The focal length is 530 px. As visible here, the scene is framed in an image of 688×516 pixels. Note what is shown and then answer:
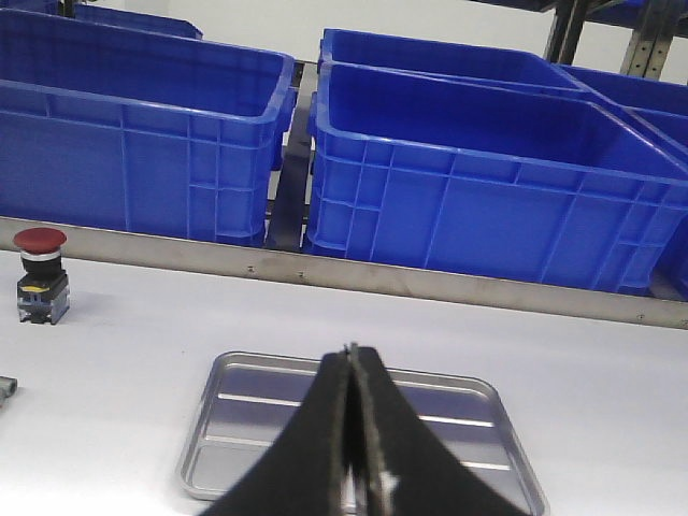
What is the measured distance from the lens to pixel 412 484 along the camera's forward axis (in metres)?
0.07

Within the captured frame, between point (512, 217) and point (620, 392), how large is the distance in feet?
0.65

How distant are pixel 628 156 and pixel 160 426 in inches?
25.30

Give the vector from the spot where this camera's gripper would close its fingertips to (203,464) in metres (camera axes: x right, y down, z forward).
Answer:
(-0.091, 0.108, 0.224)

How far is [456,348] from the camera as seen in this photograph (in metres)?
0.52

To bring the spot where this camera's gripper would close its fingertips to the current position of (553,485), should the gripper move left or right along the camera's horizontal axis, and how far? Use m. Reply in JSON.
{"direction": "right", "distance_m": 0.146}

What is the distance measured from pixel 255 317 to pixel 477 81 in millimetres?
542

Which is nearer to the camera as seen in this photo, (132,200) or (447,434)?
(447,434)

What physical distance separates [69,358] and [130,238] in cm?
18.1

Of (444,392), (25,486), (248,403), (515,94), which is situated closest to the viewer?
(25,486)

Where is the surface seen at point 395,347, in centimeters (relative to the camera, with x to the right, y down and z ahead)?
(5.2, 9.7, 50.5)

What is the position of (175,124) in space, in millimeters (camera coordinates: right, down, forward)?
(-161, -119, 520)

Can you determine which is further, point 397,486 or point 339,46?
point 339,46

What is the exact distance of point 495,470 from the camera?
1.229ft

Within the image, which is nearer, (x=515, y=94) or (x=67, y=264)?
(x=67, y=264)

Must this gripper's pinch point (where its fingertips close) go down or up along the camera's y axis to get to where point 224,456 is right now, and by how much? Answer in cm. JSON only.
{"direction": "down", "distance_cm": 10.6}

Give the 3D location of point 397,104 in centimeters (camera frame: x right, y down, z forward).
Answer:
(8.8, -21.9, 82.4)

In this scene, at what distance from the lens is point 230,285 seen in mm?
570

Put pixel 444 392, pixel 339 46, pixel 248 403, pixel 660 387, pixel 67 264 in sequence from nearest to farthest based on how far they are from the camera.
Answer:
pixel 248 403, pixel 444 392, pixel 660 387, pixel 67 264, pixel 339 46

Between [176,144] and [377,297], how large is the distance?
0.876ft

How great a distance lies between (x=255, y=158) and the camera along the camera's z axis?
542 mm

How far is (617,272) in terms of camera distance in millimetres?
608

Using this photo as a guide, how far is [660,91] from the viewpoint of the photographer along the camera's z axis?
3.417 ft

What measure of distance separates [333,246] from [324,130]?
134mm

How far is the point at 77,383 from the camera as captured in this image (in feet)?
1.30

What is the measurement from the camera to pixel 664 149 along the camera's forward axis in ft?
2.15

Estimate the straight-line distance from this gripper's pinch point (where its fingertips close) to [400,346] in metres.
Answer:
0.40
